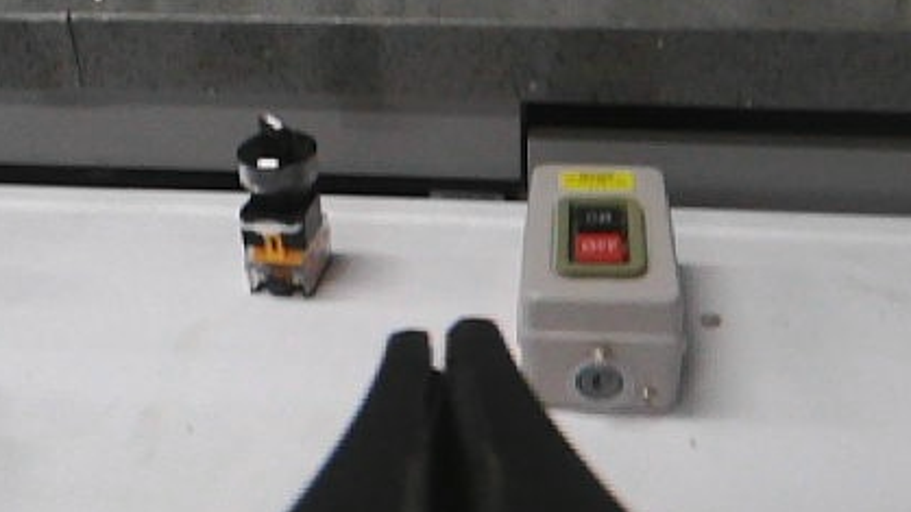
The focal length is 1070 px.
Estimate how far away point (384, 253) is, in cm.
50.3
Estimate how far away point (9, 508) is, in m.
0.365
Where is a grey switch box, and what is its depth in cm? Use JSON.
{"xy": [602, 323], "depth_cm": 37.9}
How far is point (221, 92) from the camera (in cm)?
53.9
